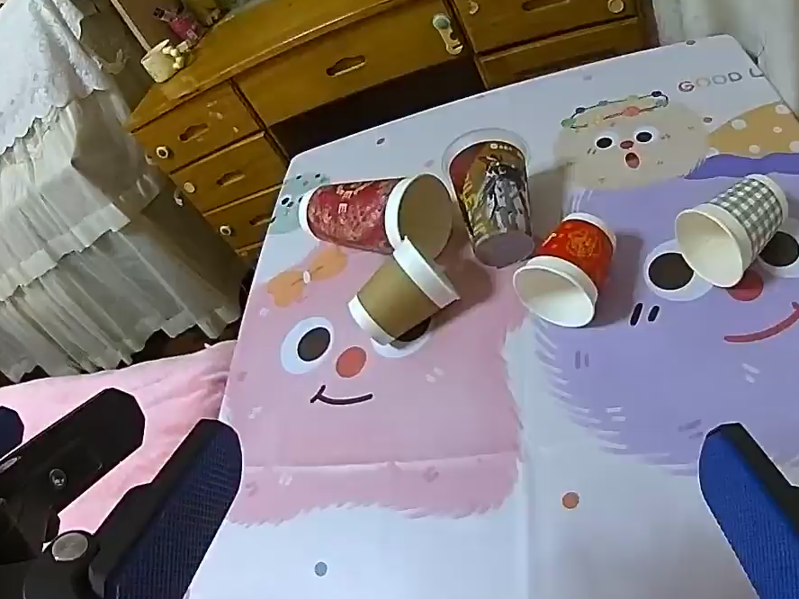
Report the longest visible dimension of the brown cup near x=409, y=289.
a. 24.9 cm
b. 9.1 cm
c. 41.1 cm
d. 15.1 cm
b

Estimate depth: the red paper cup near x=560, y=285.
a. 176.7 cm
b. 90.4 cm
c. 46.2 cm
c

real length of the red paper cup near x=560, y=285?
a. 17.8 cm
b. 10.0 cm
b

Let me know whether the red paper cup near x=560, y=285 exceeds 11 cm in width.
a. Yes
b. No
b

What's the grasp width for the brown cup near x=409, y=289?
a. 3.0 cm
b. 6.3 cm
b

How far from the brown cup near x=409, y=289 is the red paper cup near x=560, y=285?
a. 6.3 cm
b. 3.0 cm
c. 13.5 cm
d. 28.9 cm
c

